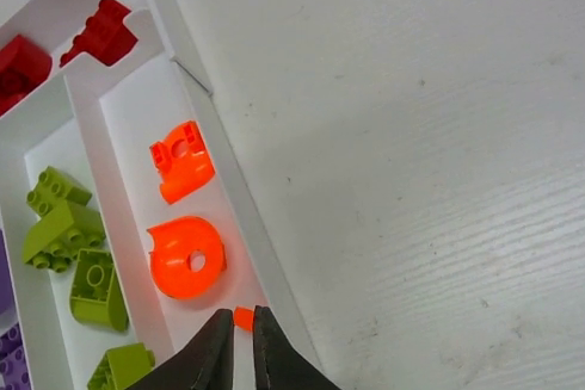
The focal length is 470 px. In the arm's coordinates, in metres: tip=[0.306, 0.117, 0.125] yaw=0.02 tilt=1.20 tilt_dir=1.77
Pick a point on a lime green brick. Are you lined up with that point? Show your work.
Lime green brick: at (129, 358)
Going straight down, the gripper lands at: (243, 318)
Offset right in the picture ≈ -0.091 m
Offset up in the picture ≈ -0.004 m
Picture right, in the arm's axes = (cos(yaw), sin(yaw)) = (cos(0.02), sin(0.02)) = (1.000, 0.020)
Picture up, in the arm's axes = (-sin(yaw), cos(yaw)) = (-0.020, 1.000)
Move = offset right × picture right + offset up × picture up = -0.091 × (1.000, 0.020) + (-0.004) × (-0.020, 1.000) = (-0.091, -0.006) m
Target = tip + move = (0.306, 0.117) + (-0.091, -0.006) = (0.215, 0.111) m
Length of the move = √((-0.091)² + (-0.006)²) = 0.091 m
Lined up (within 0.02 m)? 0.091 ≥ 0.02, so no
